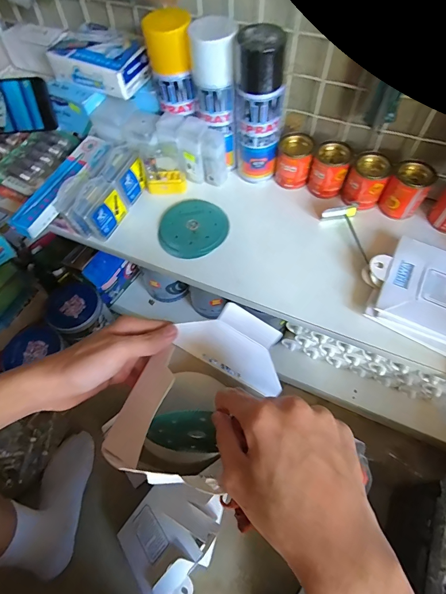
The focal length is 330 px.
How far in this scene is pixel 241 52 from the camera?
408mm

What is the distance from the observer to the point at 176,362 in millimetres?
323

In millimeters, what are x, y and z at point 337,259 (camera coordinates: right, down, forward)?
(168, -55, 490)

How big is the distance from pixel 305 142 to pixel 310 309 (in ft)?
0.862

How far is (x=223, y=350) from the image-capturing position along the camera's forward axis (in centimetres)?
33.2

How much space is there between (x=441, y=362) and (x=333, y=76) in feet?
1.361

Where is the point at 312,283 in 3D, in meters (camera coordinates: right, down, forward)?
(0.131, -0.020, 0.487)

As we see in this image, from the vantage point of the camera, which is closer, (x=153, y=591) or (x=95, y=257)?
(x=153, y=591)

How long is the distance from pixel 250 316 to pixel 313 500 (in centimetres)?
15.8

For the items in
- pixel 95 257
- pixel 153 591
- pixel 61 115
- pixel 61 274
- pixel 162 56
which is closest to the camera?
pixel 162 56

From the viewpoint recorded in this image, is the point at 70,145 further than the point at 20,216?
Yes

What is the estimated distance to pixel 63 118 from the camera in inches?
22.83

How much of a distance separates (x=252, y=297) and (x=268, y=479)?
0.998ft

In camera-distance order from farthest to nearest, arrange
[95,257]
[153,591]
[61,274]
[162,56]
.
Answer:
[61,274] → [95,257] → [153,591] → [162,56]

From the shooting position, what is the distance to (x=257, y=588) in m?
0.568

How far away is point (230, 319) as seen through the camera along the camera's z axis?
31.8 cm

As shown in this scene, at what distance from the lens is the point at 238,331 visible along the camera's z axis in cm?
32.0

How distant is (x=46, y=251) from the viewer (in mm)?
840

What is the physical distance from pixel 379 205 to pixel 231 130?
0.259 metres

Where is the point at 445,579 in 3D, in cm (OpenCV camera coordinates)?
(30.1, 38.4, 45.0)

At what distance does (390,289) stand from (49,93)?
0.606 metres

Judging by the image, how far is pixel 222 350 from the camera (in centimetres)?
33.2

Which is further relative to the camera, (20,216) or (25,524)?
(25,524)
